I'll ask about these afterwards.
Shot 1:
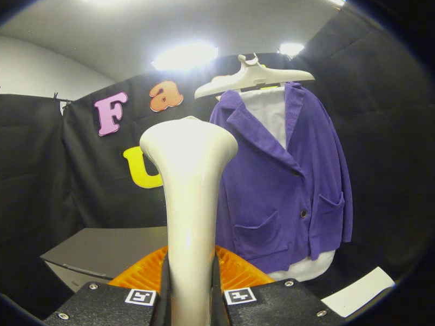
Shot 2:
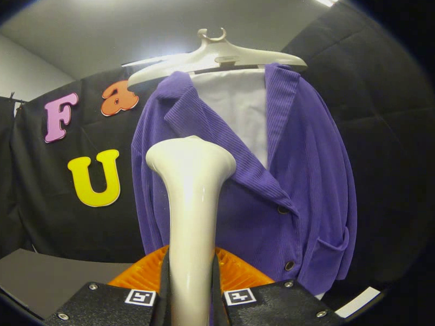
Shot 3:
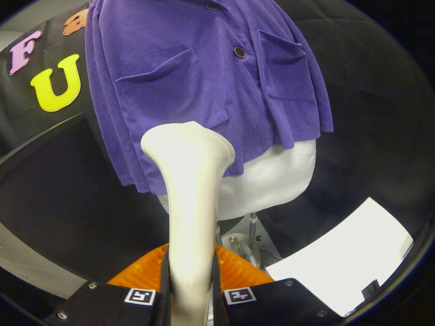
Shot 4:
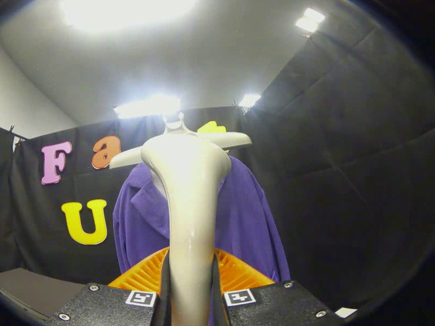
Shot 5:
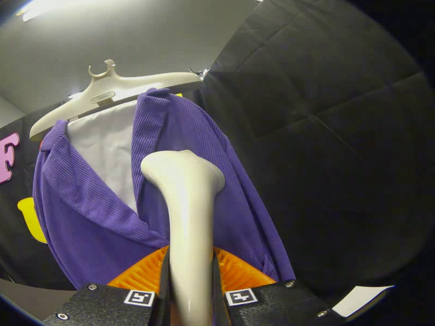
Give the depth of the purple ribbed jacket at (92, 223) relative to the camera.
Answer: Maybe 0.189 meters.
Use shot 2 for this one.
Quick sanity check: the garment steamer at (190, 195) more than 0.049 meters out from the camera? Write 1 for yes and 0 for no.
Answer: 1
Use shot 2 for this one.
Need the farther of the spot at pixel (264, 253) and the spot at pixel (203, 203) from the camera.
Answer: The spot at pixel (264, 253), by depth.
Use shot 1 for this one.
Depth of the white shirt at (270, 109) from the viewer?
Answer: Estimated at 0.448 meters.
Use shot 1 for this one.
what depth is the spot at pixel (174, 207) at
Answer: Approximately 0.118 meters.
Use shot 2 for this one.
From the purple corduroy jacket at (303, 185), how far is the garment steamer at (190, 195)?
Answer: Looks like 0.203 meters.
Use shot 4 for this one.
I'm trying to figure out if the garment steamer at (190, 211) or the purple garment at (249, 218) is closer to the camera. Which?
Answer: The garment steamer, it seems.
